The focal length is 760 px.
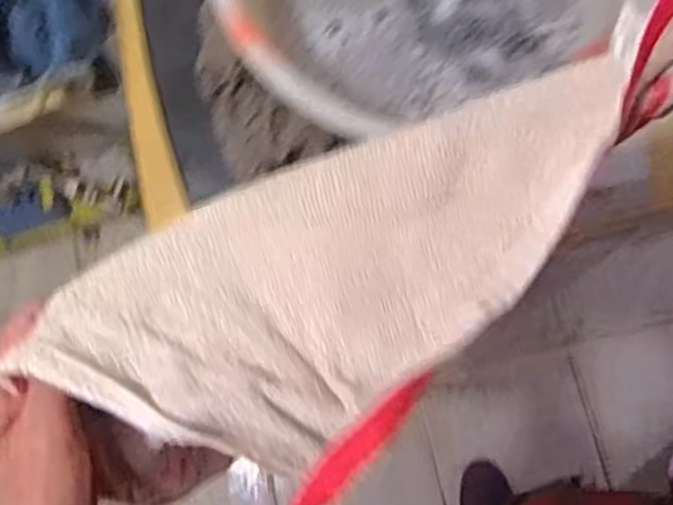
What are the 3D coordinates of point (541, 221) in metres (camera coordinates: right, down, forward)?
(0.090, -0.014, 0.331)

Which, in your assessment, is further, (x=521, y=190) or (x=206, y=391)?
(x=521, y=190)

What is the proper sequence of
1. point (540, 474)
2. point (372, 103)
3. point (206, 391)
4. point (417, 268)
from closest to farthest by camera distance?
point (206, 391)
point (417, 268)
point (372, 103)
point (540, 474)

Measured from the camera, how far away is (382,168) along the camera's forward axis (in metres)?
0.342

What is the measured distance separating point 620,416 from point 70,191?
1.029 m

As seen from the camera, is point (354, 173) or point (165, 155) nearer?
point (354, 173)

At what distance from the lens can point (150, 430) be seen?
0.301 m

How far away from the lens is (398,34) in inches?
24.70

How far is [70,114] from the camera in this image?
1393 millimetres

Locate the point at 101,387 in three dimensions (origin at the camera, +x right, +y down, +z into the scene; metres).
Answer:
(-0.091, 0.051, 0.302)

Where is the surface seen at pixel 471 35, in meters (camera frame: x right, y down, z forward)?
(0.114, -0.182, 0.621)

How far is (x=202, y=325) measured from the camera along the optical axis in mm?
329

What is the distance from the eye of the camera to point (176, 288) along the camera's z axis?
0.335 m

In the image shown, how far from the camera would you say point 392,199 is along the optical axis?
1.121 feet

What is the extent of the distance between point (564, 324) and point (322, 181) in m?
1.111

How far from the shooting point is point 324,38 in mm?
626

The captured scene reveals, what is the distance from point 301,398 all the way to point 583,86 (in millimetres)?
191

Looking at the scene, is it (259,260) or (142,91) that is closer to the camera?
(259,260)

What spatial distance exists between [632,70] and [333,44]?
1.115 feet

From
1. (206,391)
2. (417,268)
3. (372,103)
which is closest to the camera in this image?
(206,391)

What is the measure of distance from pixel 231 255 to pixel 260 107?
1.025 feet

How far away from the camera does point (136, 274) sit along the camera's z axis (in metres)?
0.337

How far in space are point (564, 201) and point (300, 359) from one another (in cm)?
13.3
